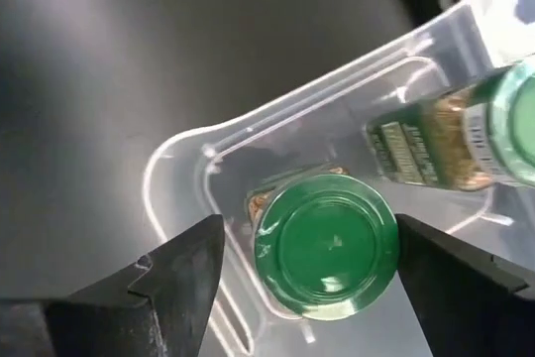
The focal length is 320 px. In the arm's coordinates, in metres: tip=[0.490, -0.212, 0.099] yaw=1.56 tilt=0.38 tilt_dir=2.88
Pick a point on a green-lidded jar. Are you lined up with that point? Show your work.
Green-lidded jar: at (507, 130)
Where the gripper would land: (316, 232)
Error right in the image ≈ 0.059 m
Error up in the image ≈ 0.034 m
Image right, in the arm's axes = (cos(yaw), sin(yaw)) = (cos(1.56), sin(1.56)) = (0.011, 1.000)
Image up, in the arm's axes = (-sin(yaw), cos(yaw)) = (-1.000, 0.011)
Move = error right × image right + error up × image up = 0.059 × (0.011, 1.000) + 0.034 × (-1.000, 0.011) = (-0.033, 0.059) m
Target = tip + move = (0.490, -0.212) + (-0.033, 0.059) = (0.457, -0.153) m
Distance to move = √((-0.033)² + 0.059²) = 0.068 m
Lined up (within 0.02 m)? 0.068 ≥ 0.02, so no
